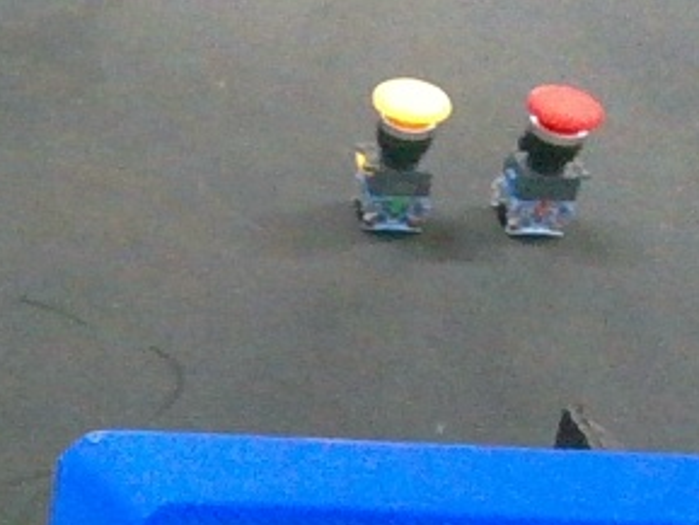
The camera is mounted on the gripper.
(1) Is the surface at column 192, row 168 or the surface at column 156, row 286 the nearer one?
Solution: the surface at column 156, row 286
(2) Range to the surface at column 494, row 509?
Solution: 6.7 cm
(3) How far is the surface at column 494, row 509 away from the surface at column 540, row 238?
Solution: 50.0 cm
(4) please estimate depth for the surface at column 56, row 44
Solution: 66.7 cm
